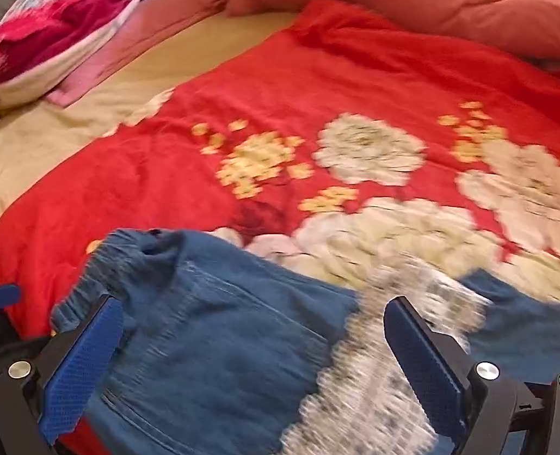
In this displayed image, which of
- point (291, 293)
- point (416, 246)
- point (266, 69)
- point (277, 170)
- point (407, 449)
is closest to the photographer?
point (407, 449)

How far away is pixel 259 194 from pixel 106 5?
0.631m

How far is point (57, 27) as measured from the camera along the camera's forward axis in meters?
0.466

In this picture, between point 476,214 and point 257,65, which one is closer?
point 476,214

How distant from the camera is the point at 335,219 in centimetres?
27.3

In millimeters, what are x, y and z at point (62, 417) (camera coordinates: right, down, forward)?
(-53, 49, 60)

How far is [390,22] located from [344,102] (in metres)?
0.238

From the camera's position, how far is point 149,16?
66.6 centimetres

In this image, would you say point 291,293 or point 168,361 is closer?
point 168,361

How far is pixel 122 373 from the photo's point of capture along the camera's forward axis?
0.525 ft

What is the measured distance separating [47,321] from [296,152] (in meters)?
0.285

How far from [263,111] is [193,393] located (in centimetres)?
31.3

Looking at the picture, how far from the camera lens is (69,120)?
0.451 m

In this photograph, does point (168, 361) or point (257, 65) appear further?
point (257, 65)

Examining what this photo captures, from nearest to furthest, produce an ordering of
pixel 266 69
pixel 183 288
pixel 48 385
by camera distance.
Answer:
pixel 48 385
pixel 183 288
pixel 266 69

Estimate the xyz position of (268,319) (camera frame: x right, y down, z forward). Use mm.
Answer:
(-6, 54, 191)

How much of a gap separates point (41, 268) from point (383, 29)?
570mm

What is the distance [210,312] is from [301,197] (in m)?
0.145

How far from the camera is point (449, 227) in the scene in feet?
0.842

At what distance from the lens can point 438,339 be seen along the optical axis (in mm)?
86

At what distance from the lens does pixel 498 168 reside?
11.51 inches

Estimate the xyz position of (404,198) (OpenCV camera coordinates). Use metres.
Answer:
(0.111, -0.025, 0.283)

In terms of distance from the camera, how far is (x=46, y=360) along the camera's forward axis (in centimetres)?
6.8
